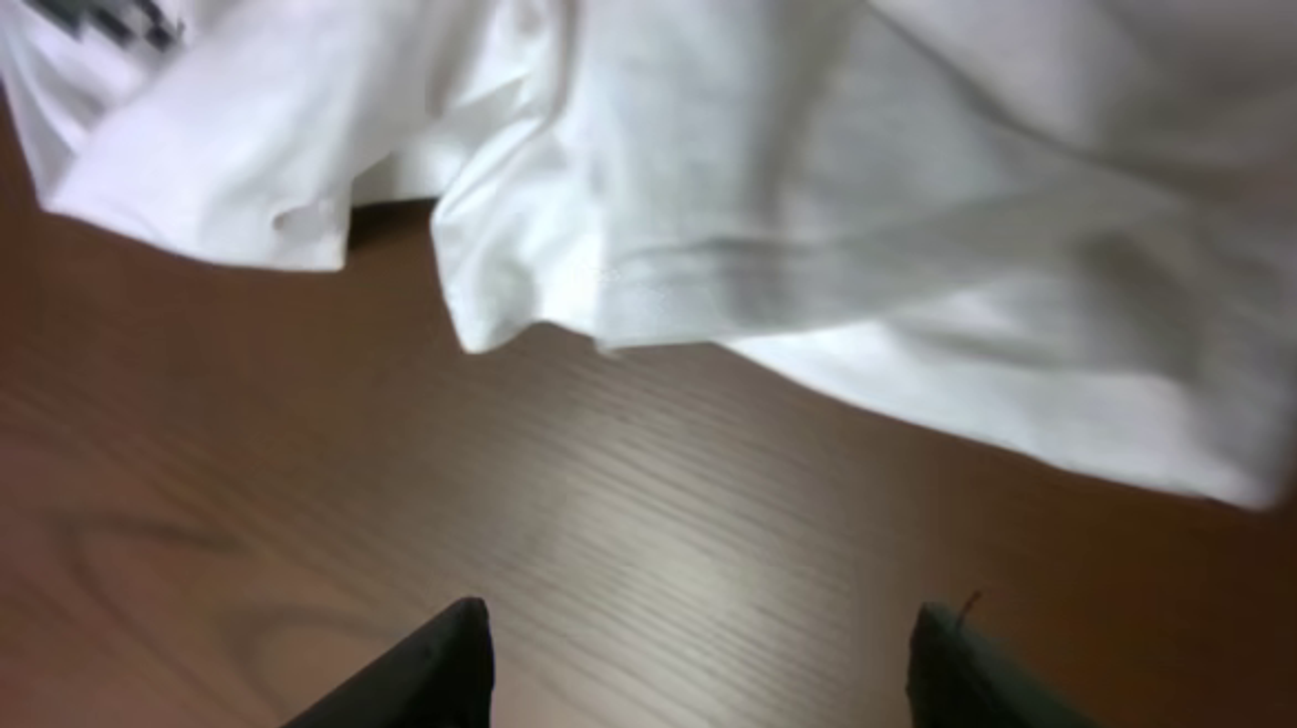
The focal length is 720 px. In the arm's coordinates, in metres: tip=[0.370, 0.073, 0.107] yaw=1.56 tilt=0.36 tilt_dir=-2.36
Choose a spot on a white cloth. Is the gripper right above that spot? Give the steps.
White cloth: pixel (1030, 213)
Going straight down, the gripper lands at: (808, 447)
Offset right in the picture: about 0.052 m
Offset up in the picture: about 0.065 m
Picture right, in the arm's axes = (cos(yaw), sin(yaw)) = (cos(1.56), sin(1.56)) = (0.011, 1.000)
Picture up, in the arm's axes = (-sin(yaw), cos(yaw)) = (-1.000, 0.011)
Move = offset right * picture right + offset up * picture up = 0.052 * (0.011, 1.000) + 0.065 * (-1.000, 0.011) = (-0.064, 0.053) m
Target = tip + move = (0.370, 0.073) + (-0.064, 0.053) = (0.306, 0.126) m
Distance to move = sqrt((-0.064)^2 + 0.053^2) = 0.083 m
Lined up (within 0.02 m)? 0.083 >= 0.02, so no
